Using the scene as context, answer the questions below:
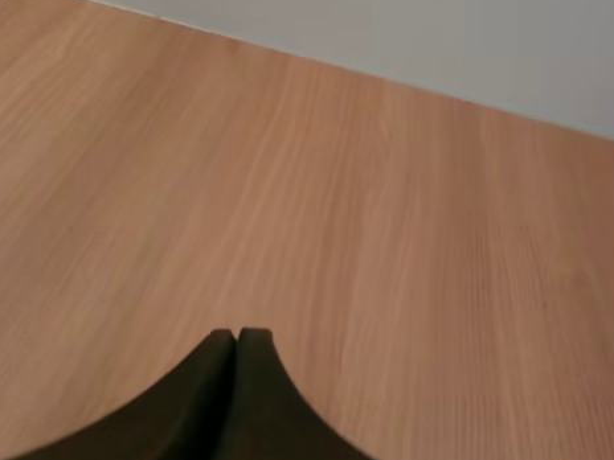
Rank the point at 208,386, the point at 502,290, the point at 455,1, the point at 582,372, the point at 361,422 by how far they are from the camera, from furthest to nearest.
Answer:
the point at 455,1
the point at 502,290
the point at 582,372
the point at 361,422
the point at 208,386

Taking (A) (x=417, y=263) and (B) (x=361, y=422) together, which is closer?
(B) (x=361, y=422)

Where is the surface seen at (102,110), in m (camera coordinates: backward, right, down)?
(-0.345, -0.140, -0.082)

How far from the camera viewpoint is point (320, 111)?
39.0cm

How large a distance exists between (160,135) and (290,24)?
0.513ft

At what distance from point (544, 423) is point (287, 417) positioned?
236 mm

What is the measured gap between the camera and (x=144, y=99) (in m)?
0.361

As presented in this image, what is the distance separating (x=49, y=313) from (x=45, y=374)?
1.23 inches

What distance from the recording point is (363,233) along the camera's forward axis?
0.321m

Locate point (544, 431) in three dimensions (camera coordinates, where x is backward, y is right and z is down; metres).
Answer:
(-0.263, 0.120, 0.102)

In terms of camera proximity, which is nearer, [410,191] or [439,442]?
[439,442]

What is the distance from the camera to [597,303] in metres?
0.323

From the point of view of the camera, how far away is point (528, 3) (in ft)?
1.217

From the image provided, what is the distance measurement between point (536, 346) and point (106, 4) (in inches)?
16.52

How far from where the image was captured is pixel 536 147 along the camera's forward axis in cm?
41.4

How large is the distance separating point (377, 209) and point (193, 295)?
133 mm

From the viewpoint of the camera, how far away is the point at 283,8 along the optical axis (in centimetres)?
40.8

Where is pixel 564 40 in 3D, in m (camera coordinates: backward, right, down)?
(-0.387, 0.196, -0.145)

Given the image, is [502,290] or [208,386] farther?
[502,290]

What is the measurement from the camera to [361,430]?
9.61 inches

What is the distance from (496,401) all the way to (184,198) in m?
0.207

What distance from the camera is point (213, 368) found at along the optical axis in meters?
0.094

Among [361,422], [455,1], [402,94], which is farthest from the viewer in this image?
[402,94]
